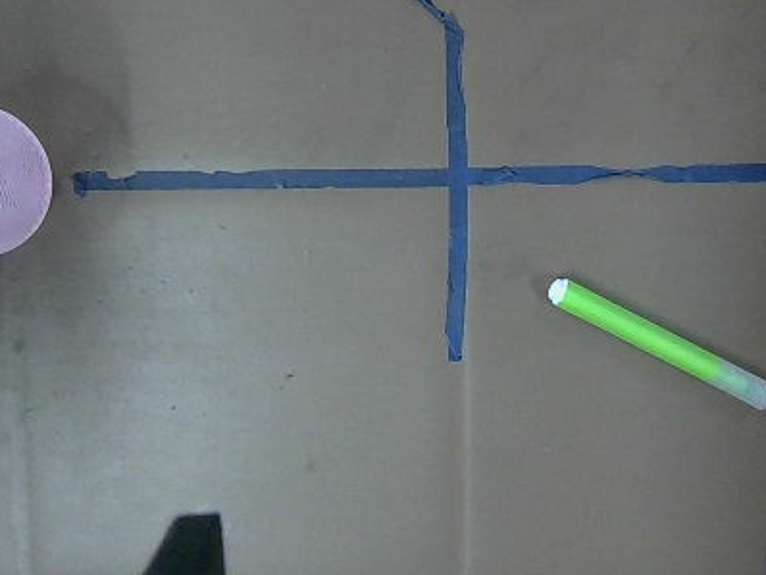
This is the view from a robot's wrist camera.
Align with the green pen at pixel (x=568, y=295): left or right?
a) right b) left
a) right
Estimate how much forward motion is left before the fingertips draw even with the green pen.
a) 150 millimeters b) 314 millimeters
b) 314 millimeters
